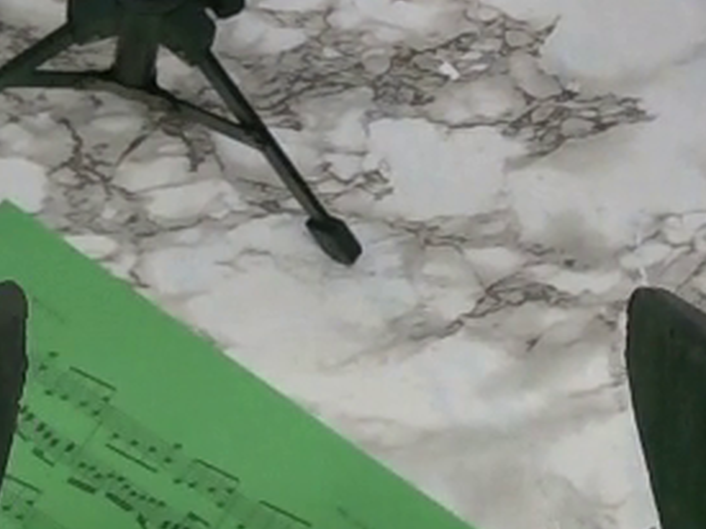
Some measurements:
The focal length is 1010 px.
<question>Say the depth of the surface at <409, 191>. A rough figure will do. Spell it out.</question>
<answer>fifteen inches</answer>
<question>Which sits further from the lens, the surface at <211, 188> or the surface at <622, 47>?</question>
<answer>the surface at <622, 47></answer>
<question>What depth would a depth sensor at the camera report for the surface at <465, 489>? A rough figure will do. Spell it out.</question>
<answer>fifteen inches</answer>
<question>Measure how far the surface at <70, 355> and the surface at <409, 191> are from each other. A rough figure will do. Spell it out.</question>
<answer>five inches</answer>
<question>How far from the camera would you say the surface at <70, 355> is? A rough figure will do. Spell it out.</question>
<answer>fourteen inches</answer>
